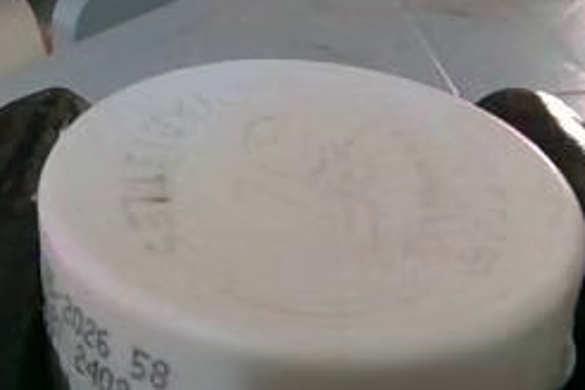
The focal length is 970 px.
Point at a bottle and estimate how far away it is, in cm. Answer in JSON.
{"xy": [315, 265], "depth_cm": 6.0}
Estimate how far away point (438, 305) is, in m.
0.057
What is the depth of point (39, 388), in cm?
6.3
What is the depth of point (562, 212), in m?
0.066
